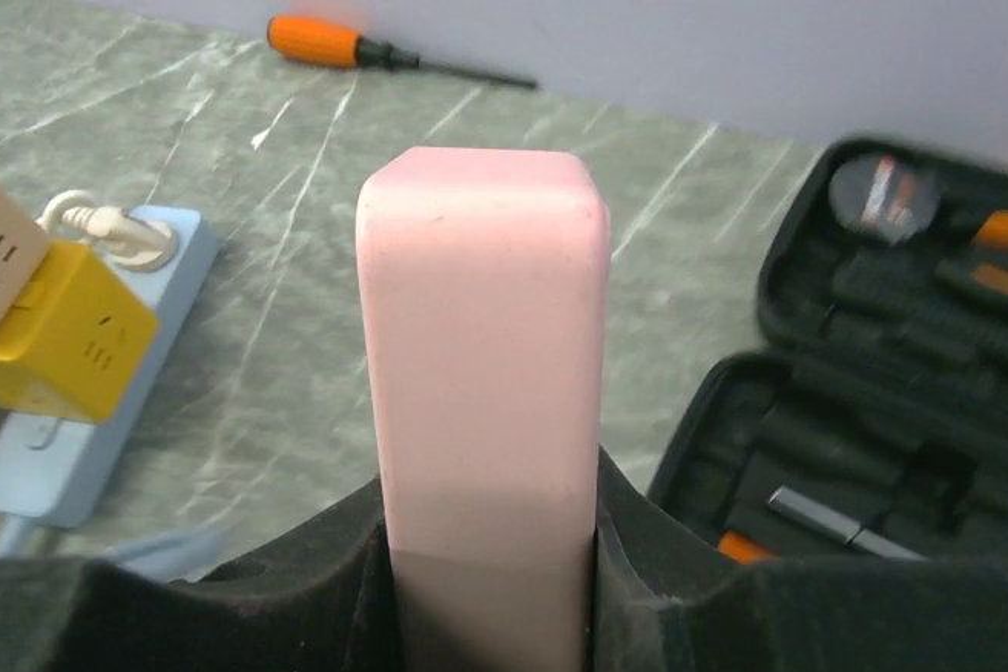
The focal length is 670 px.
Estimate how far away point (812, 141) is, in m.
0.40
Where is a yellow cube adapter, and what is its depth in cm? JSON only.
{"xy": [51, 367], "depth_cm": 26.6}
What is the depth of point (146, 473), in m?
0.32
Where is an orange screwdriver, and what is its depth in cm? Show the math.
Position in the image: (318, 42)
Edges: (268, 32), (535, 85)
Size in pixels = √((535 − 268)² + (85 − 32)²) = 272 px
Physical size ≈ 18.5 cm
Depth = focal length × physical size / size in pixels = 670 × 18.5 / 272 = 45.6 cm
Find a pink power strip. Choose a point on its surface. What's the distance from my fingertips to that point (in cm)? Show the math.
Where the fingertips would meet: at (509, 449), depth ≈ 14.9 cm
Pink power strip: at (480, 221), depth ≈ 7.3 cm
Ahead = object depth − fingertip depth = 7.3 − 14.9 = -7.6 cm
Right of the fingertips ≈ 0.0 cm
Down from the fingertips ≈ -3.4 cm
Distance = √(ahead² + right² + down²) = √((-7.6)² + 0.0² + (-3.4)²) = 8.3 cm
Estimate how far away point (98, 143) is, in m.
0.43
